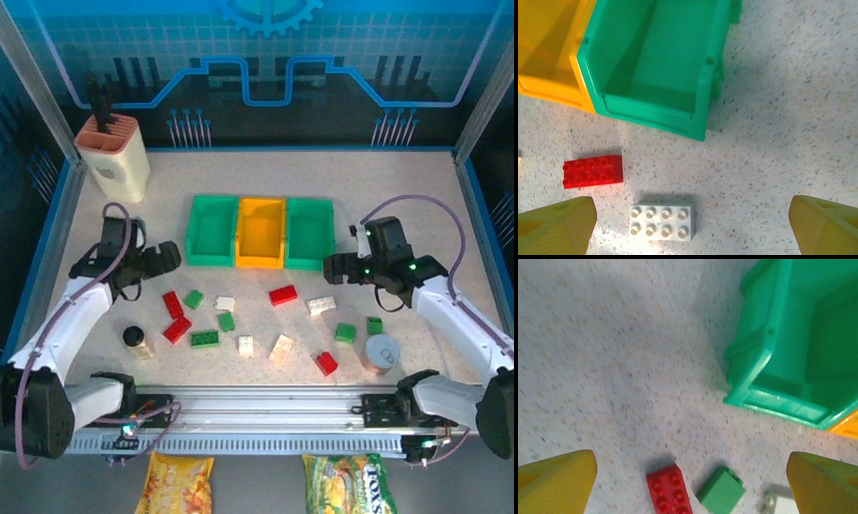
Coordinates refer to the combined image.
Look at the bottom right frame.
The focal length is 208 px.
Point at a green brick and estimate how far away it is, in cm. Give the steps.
Location: (720, 490)
Edges: (706, 479), (736, 503)
Apparent span = √((736 − 706)² + (503 − 479)²) = 38 px
Actual span ≈ 3.6 cm
Depth = focal length × actual span ÷ apparent span = 208 × 3.6 ÷ 38 = 19.7 cm
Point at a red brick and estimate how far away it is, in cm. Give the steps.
Location: (668, 490)
Edges: (651, 498), (686, 488)
Apparent span = √((686 − 651)² + (498 − 488)²) = 36 px
Actual span ≈ 3.1 cm
Depth = focal length × actual span ÷ apparent span = 208 × 3.1 ÷ 36 = 17.9 cm
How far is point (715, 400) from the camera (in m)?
0.223
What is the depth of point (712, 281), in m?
0.238
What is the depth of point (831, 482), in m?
0.065
